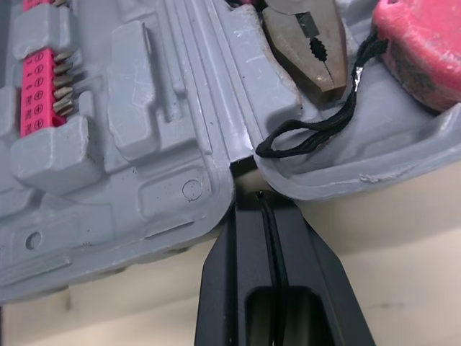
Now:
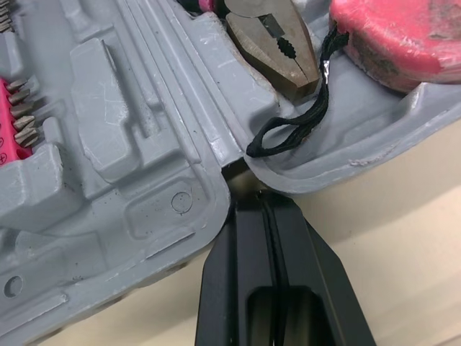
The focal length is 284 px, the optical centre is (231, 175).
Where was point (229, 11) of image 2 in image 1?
[267, 5]
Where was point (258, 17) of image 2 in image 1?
[295, 15]
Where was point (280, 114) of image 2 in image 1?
[301, 117]
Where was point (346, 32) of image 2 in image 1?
[386, 39]
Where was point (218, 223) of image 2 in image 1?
[217, 216]
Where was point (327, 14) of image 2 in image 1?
[371, 17]
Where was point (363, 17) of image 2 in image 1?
[405, 25]
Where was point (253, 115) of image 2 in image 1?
[272, 115]
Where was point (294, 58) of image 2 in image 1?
[324, 60]
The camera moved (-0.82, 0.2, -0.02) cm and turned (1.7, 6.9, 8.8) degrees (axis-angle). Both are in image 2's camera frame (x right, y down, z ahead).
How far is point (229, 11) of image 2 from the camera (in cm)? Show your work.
Match in image 1: (267, 5)
Lens distortion: small
Without the rotation = (267, 5) rotated by (-1.7, -6.9, -8.8) degrees = (207, 16)
Parallax in x = 207 - 229 = -22 px
Pixels from centre = 207 - 231 = -24 px
Depth = (focal length × move right - pixels from centre × move ahead) / parallax = (284 × (-0.82) - (-24) × (-0.02)) / (-22) = (-232.88 - 0.48) / (-22) = -233.36 / (-22) = 10.6 cm
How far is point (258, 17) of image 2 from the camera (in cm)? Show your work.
Match in image 1: (295, 15)
Lens distortion: small
Without the rotation = (295, 15) rotated by (-1.7, -6.9, -8.8) degrees = (236, 23)
Parallax in x = 236 - 258 = -22 px
Pixels from centre = 236 - 231 = 5 px
Depth = (focal length × move right - pixels from centre × move ahead) / parallax = (284 × (-0.82) - 5 × (-0.02)) / (-22) = (-232.88 - (-0.1)) / (-22) = -232.78 / (-22) = 10.6 cm
